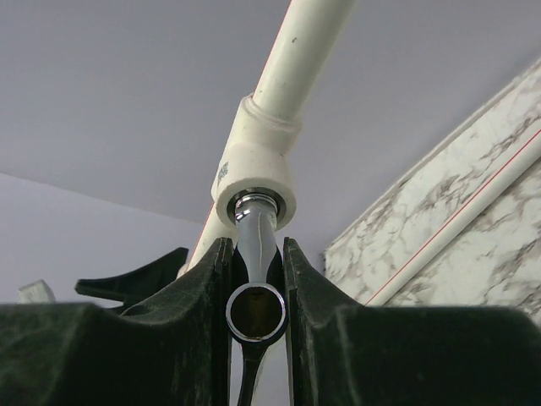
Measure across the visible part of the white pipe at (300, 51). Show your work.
Real size ≈ 2.3 cm
Edge pixels: (276, 39), (323, 63)
Size in the image = √((323 − 276)² + (63 − 39)²) = 53 px
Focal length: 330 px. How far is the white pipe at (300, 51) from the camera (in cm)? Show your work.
Distance = focal length × real size ÷ size in the image = 330 × 2.3 ÷ 53 = 14.3 cm
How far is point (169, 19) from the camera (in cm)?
44.6
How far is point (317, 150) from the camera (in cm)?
64.0
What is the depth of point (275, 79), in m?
0.147
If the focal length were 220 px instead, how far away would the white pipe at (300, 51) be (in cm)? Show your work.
Distance = focal length × real size ÷ size in the image = 220 × 2.3 ÷ 53 = 9.5 cm
